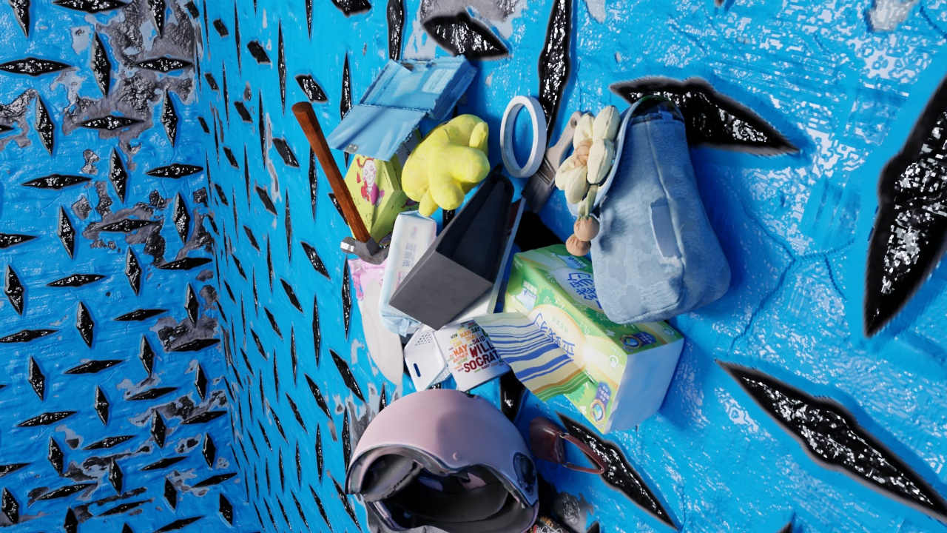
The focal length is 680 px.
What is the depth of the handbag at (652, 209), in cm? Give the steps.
Edge pixels: (628, 108), (690, 311)
Real span ≈ 18.6 cm
Span in the image = √((690 − 628)² + (311 − 108)²) = 212 px
Distance from the camera = focal length × real span ÷ span in the image = 680 × 18.6 ÷ 212 = 59.7 cm
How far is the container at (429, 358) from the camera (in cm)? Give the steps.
Edge pixels: (417, 330), (438, 383)
Real span ≈ 8.9 cm
Span in the image = √((438 − 417)² + (383 − 330)²) = 57 px
Distance from the camera = focal length × real span ÷ span in the image = 680 × 8.9 ÷ 57 = 106.2 cm
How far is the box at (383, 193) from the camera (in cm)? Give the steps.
Edge pixels: (416, 129), (380, 243)
Real span ≈ 19.2 cm
Span in the image = √((416 − 380)² + (243 − 129)²) = 120 px
Distance from the camera = focal length × real span ÷ span in the image = 680 × 19.2 ÷ 120 = 108.8 cm
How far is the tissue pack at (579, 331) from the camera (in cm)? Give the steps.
Edge pixels: (507, 284), (660, 405)
Real span ≈ 19.9 cm
Span in the image = √((660 − 507)² + (405 − 284)²) = 195 px
Distance from the camera = focal length × real span ÷ span in the image = 680 × 19.9 ÷ 195 = 69.4 cm
